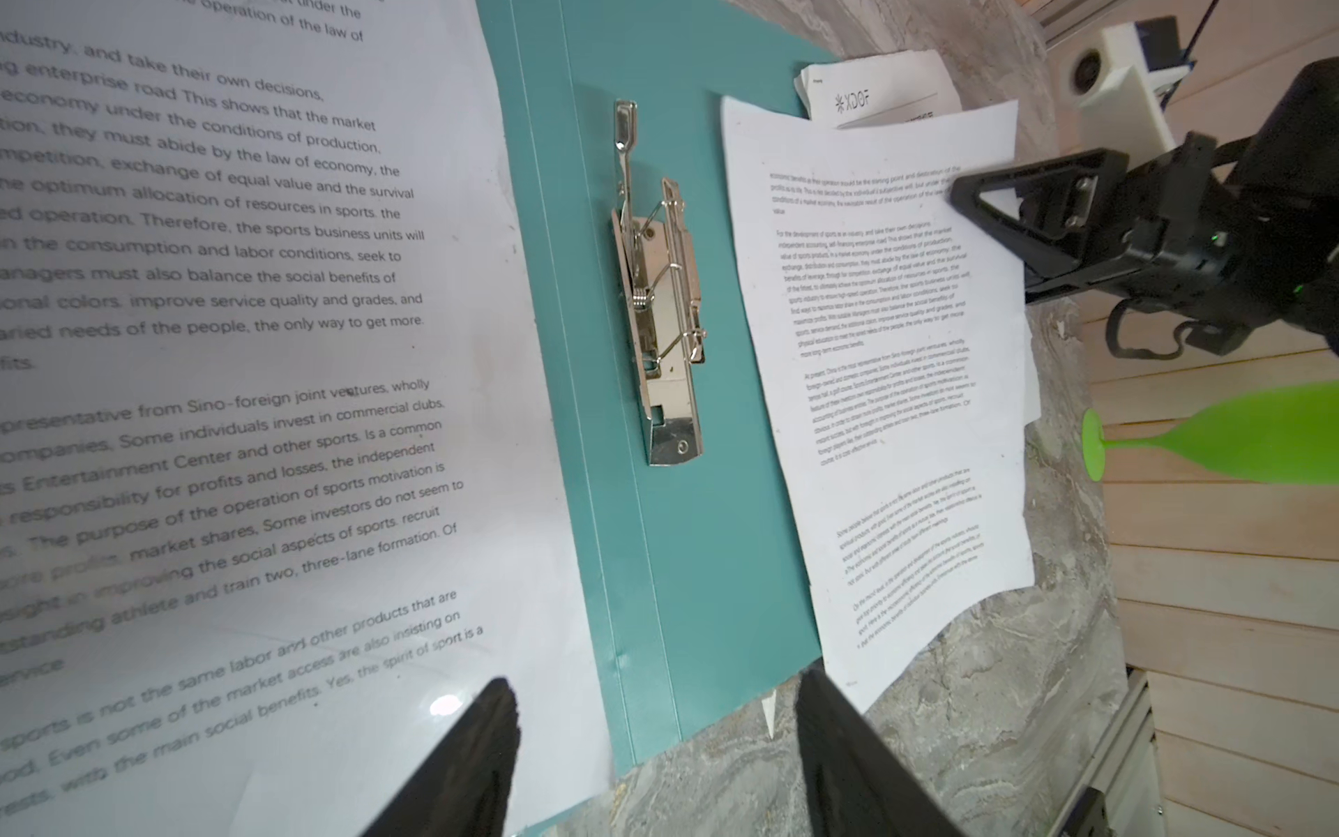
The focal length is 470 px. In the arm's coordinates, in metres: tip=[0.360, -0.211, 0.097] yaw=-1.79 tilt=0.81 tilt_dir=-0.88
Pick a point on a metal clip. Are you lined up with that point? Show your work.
Metal clip: pixel (657, 266)
Spot straight below the gripper: (526, 621)
Error right in the picture ≈ 0.046 m
Error up in the picture ≈ 0.126 m
Picture right, in the arm's axes = (cos(yaw), sin(yaw)) = (cos(-1.79), sin(-1.79)) = (-0.217, -0.976)
Picture up, in the arm's axes = (-sin(yaw), cos(yaw)) = (0.976, -0.217)
Move = error right × picture right + error up × picture up = 0.046 × (-0.217, -0.976) + 0.126 × (0.976, -0.217) = (0.113, -0.072) m
Target = tip + move = (0.360, -0.211) + (0.113, -0.072) = (0.473, -0.283) m
Length of the move = √(0.113² + (-0.072)²) = 0.134 m
Lined up (within 0.02 m)? 0.134 ≥ 0.02, so no
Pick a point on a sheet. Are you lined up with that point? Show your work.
Sheet: pixel (881, 289)
Spot straight below the gripper: (526, 621)
Error right in the picture ≈ 0.215 m
Error up in the picture ≈ 0.158 m
Picture right, in the arm's axes = (cos(yaw), sin(yaw)) = (cos(-1.79), sin(-1.79)) = (-0.217, -0.976)
Picture up, in the arm's axes = (-sin(yaw), cos(yaw)) = (0.976, -0.217)
Move = error right × picture right + error up × picture up = 0.215 × (-0.217, -0.976) + 0.158 × (0.976, -0.217) = (0.108, -0.244) m
Target = tip + move = (0.360, -0.211) + (0.108, -0.244) = (0.468, -0.455) m
Length of the move = √(0.108² + (-0.244)²) = 0.267 m
Lined up (within 0.02 m)? 0.267 ≥ 0.02, so no
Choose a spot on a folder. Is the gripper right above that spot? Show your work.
Folder: pixel (699, 612)
Spot straight below the gripper: (526, 621)
Error right in the picture ≈ 0.076 m
Error up in the picture ≈ -0.007 m
Picture right, in the arm's axes = (cos(yaw), sin(yaw)) = (cos(-1.79), sin(-1.79)) = (-0.217, -0.976)
Picture up, in the arm's axes = (-sin(yaw), cos(yaw)) = (0.976, -0.217)
Move = error right × picture right + error up × picture up = 0.076 × (-0.217, -0.976) + (-0.007) × (0.976, -0.217) = (-0.023, -0.073) m
Target = tip + move = (0.360, -0.211) + (-0.023, -0.073) = (0.337, -0.284) m
Length of the move = √((-0.023)² + (-0.073)²) = 0.077 m
Lined up (within 0.02 m)? 0.077 ≥ 0.02, so no
